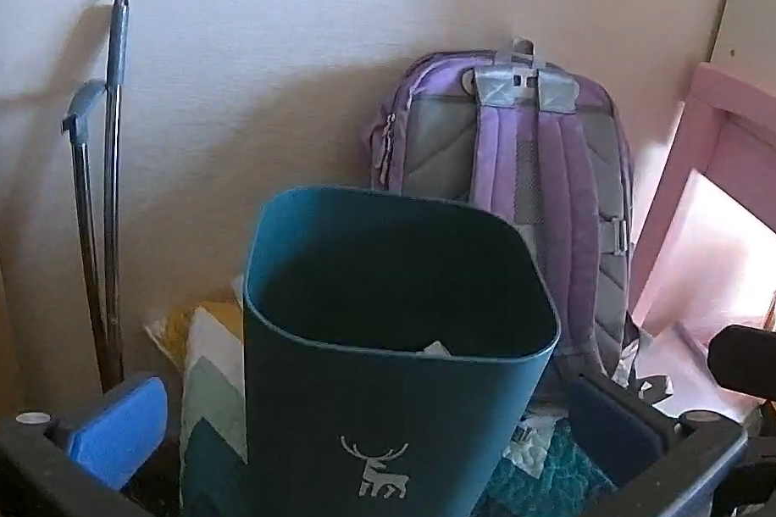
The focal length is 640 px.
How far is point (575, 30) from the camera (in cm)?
78.9
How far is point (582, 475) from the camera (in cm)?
67.2
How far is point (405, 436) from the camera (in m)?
0.417
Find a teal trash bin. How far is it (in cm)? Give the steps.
Pixel: (377, 443)
Edges: (245, 372), (541, 372)
Size in the image = 541 - 245 = 296 px
Physical size ≈ 20.0 cm
Distance from the camera = focal length * physical size / size in the image = 640 * 20.0 / 296 = 43.2 cm
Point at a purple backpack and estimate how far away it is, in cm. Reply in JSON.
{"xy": [509, 133], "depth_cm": 71.9}
